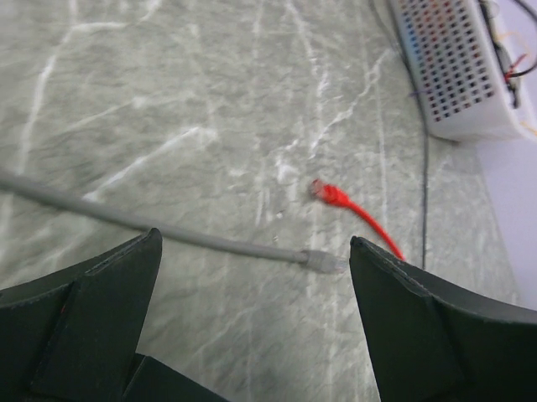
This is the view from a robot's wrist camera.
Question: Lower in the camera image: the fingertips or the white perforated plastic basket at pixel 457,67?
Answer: the fingertips

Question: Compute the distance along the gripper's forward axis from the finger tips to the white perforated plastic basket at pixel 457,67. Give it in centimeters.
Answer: 33.0

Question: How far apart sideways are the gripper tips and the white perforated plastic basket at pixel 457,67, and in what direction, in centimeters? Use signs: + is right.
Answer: +25.0

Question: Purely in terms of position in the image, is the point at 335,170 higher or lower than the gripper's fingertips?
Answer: higher

